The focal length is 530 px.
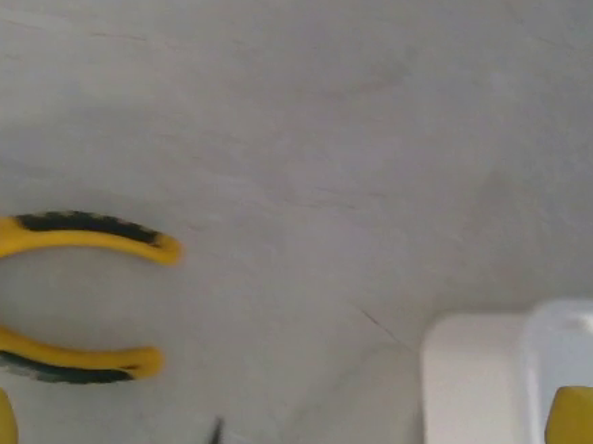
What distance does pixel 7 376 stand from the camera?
0.608 ft

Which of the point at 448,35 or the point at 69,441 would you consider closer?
the point at 69,441

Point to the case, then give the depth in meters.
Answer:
(474,417), 0.225 meters

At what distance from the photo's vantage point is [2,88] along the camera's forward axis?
196 mm

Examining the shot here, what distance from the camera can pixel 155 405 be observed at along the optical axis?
0.669ft

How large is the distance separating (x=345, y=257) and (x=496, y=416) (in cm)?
8.8

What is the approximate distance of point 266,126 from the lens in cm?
23.6

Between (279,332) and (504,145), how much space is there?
0.16 metres

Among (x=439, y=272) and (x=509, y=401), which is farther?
(x=439, y=272)

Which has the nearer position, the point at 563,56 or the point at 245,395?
the point at 245,395

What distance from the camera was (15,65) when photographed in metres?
0.20

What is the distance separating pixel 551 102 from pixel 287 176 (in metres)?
0.17

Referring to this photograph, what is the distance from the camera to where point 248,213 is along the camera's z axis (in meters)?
0.23

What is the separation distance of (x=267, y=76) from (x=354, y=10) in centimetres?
6.1

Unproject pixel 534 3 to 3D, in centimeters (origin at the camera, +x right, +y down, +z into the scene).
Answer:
(13.9, -12.8, 31.3)

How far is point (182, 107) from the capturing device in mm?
222

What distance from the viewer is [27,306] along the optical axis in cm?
19.0

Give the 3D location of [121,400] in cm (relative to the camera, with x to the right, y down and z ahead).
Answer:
(-6.6, 6.7, 19.9)
